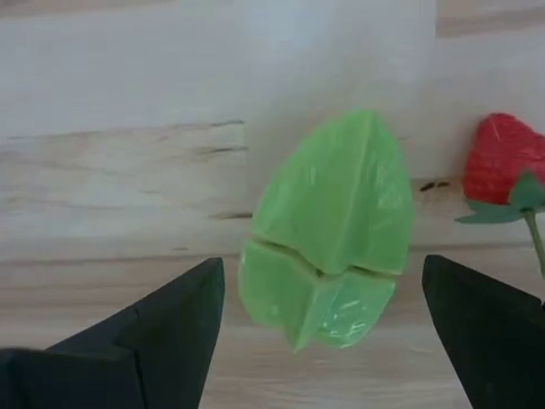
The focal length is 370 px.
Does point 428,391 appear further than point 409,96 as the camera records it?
Yes

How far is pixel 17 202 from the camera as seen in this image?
6.40 inches

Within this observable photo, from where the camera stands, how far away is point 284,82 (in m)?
0.14

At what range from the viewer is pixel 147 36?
0.455ft

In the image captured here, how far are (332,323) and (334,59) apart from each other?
90 millimetres

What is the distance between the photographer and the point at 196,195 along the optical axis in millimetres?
150

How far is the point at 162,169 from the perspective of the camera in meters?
0.15

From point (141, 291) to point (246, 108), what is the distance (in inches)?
3.60

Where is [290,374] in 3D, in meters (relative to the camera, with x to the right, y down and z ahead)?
(0.008, 0.075, 0.162)

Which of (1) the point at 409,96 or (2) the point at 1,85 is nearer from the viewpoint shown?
(1) the point at 409,96

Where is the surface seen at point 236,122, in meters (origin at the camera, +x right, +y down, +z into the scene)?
(-0.013, -0.031, 0.141)

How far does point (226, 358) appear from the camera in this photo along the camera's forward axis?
0.542 ft

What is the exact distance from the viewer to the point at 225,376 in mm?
168

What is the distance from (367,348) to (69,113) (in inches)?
6.10

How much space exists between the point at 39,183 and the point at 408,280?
0.518 ft

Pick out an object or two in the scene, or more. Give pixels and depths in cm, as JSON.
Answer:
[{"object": "red strawberry", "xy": [517, 167], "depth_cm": 10.5}, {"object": "green star-shaped fruit", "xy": [330, 231], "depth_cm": 10.1}]

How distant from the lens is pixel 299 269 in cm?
10.6
